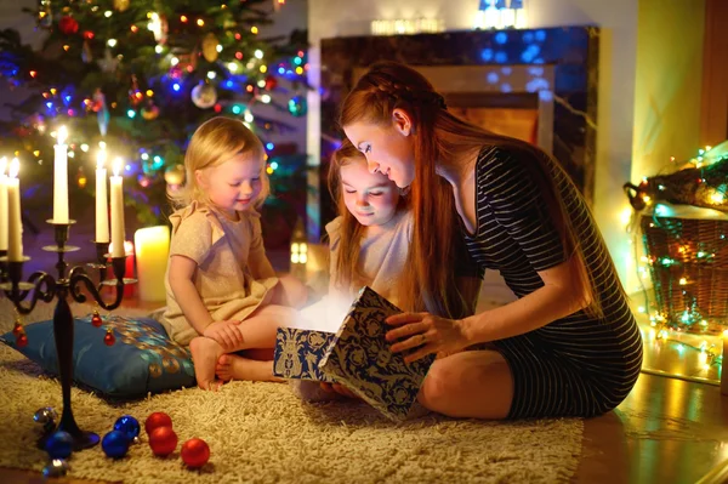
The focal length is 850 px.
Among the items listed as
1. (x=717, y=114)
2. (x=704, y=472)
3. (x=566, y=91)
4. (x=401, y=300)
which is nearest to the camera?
(x=704, y=472)

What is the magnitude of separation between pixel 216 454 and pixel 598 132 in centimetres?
243

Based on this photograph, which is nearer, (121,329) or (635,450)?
(635,450)

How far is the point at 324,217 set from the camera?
3.97 meters

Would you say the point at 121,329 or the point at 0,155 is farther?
the point at 0,155

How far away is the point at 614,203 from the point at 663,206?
1.96ft

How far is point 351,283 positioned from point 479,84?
184cm

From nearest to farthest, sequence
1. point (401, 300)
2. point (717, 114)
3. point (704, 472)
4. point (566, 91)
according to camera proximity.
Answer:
point (704, 472)
point (401, 300)
point (566, 91)
point (717, 114)

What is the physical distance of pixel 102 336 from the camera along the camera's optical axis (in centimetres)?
212

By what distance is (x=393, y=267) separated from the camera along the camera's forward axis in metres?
2.06

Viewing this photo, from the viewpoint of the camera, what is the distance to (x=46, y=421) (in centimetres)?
171

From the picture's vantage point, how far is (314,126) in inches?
157

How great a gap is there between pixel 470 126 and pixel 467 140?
6cm

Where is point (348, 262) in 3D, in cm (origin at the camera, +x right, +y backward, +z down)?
(-4, -209, 5)

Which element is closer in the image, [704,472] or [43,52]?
[704,472]

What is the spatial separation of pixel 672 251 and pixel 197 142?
1.65 metres

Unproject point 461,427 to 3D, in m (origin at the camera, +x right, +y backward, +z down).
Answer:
(0.20, -1.79, 0.39)

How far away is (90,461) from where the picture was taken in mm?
1563

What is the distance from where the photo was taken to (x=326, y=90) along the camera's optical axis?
3.92 m

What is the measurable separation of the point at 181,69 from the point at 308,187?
80 cm

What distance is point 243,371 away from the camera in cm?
212

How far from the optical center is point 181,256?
221cm

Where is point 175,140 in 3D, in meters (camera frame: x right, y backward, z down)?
(-0.81, -3.65, -0.44)
